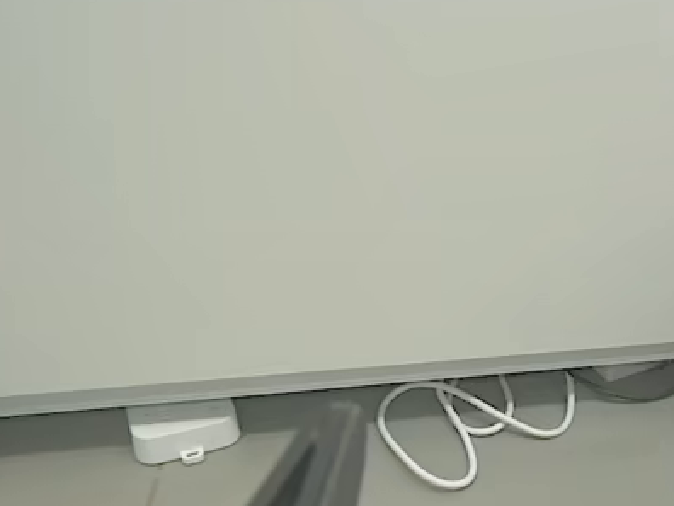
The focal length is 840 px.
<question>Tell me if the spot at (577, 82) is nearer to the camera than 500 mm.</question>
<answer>No.</answer>
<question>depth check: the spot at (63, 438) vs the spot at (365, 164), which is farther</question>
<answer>spot at (63, 438)</answer>
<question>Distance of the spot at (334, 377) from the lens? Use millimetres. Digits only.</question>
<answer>770</answer>
